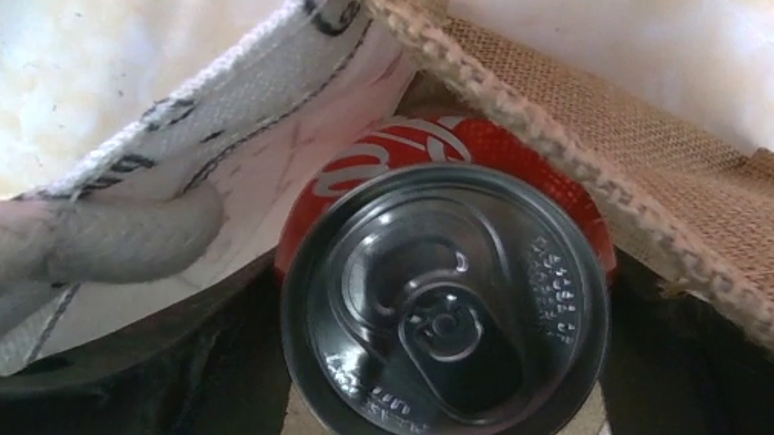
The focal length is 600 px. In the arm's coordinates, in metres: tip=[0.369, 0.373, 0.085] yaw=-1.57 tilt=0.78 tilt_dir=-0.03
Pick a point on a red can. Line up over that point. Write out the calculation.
Red can: pixel (445, 308)
Where the gripper would land: (449, 248)
Error right in the picture ≈ -0.002 m
Error up in the picture ≈ 0.001 m
Picture right, in the arm's axes = (cos(yaw), sin(yaw)) = (cos(-1.57), sin(-1.57)) = (0.001, -1.000)
Picture up, in the arm's axes = (-sin(yaw), cos(yaw)) = (1.000, 0.001)
Move = error right × picture right + error up × picture up = -0.002 × (0.001, -1.000) + 0.001 × (1.000, 0.001) = (0.001, 0.002) m
New position = tip + move = (0.369, 0.373) + (0.001, 0.002) = (0.370, 0.375) m
Length of the move = √(0.001² + 0.002²) = 0.002 m
Lined up already (within 0.02 m)? 0.002 < 0.02, so yes
